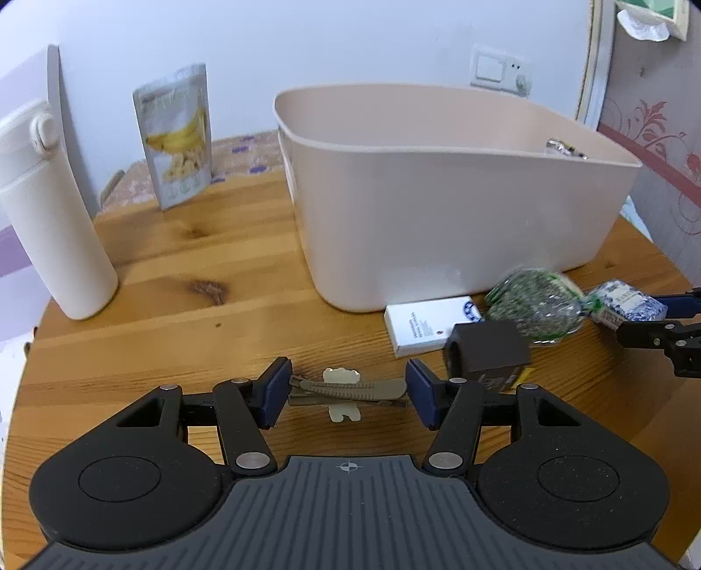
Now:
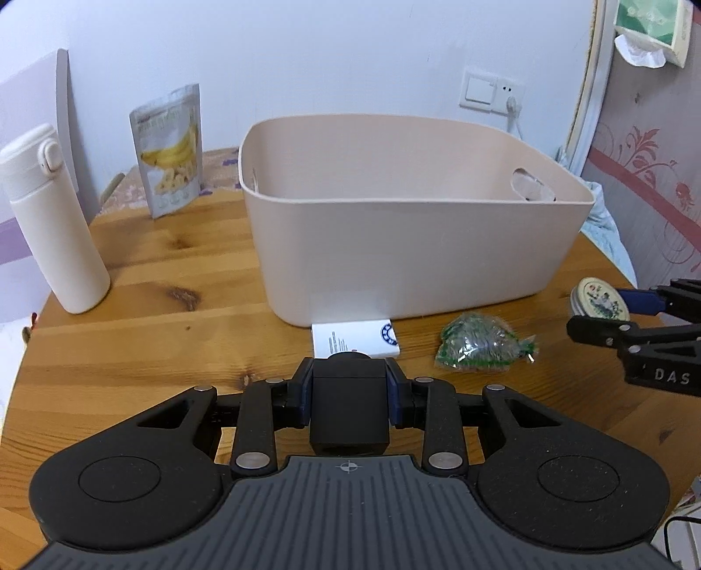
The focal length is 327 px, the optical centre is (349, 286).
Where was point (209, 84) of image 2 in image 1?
[216, 72]
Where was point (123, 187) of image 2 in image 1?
[124, 183]
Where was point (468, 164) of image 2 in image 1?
[497, 137]
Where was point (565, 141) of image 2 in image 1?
[573, 118]
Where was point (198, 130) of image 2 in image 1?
[206, 115]
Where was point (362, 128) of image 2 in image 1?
[392, 99]
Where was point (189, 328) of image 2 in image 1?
[219, 325]
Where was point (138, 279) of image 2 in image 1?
[151, 275]
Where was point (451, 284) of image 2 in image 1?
[519, 253]
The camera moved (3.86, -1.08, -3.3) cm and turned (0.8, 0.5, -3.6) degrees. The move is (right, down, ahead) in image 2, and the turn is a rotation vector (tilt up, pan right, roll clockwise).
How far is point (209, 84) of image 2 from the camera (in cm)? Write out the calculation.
Match in image 1: (216, 72)
Lens distortion: too large to triangulate
Depth by eye ≈ 46.7 cm
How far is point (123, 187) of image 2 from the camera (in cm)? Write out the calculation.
Match in image 1: (124, 183)
Lens distortion: too large to triangulate
Depth by eye ≈ 44.8 cm
